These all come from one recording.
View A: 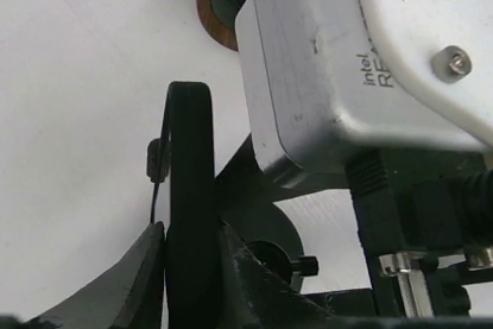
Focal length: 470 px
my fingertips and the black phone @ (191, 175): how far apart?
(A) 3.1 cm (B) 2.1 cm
(B)
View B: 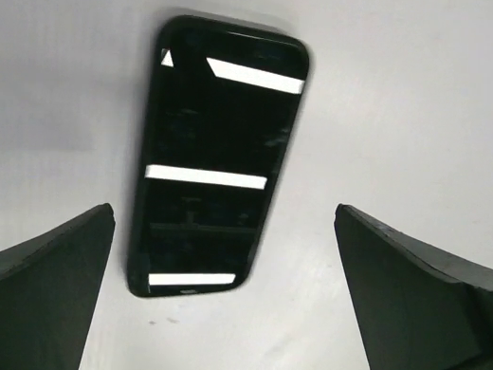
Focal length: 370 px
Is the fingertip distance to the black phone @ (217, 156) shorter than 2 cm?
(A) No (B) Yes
(A)
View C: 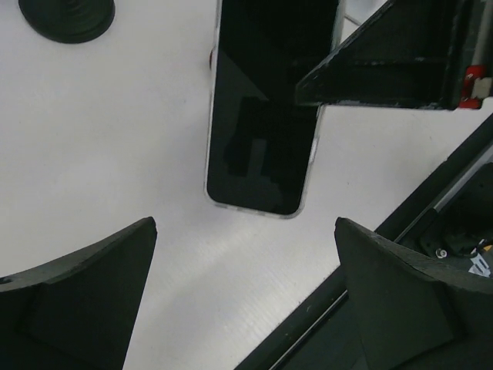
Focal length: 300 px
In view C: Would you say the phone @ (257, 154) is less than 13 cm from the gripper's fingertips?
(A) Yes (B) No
(A)
